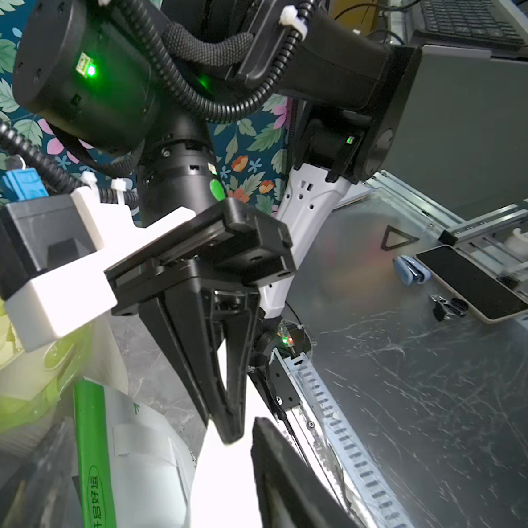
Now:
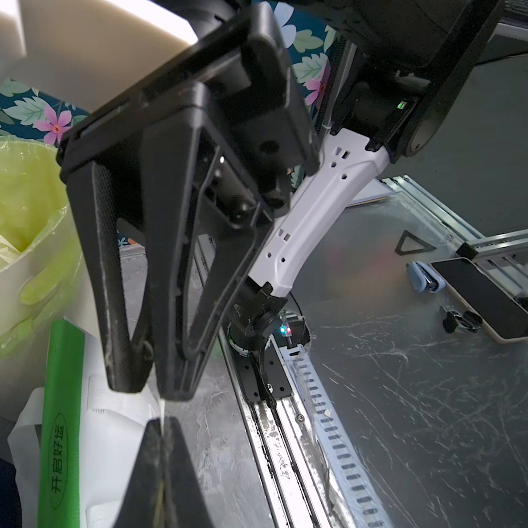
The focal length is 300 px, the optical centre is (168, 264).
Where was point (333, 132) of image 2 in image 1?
[296, 167]
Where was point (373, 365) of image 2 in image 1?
[373, 363]
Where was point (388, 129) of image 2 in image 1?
[342, 162]
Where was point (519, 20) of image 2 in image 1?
[449, 41]
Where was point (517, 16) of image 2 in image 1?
[446, 38]
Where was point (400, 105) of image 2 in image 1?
[349, 140]
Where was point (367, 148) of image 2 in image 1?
[327, 179]
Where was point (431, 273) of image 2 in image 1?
[417, 266]
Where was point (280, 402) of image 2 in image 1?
[290, 412]
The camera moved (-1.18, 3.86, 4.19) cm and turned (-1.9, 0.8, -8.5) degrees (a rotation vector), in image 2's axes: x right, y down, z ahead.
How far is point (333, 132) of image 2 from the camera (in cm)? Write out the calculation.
Match in image 1: (296, 167)
Lens distortion: small, but non-square pixels can throw off triangulation
Depth by eye ≈ 33.9 cm
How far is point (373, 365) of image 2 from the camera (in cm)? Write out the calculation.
Match in image 1: (373, 363)
Lens distortion: small, but non-square pixels can throw off triangulation
Depth by eye ≈ 47.3 cm
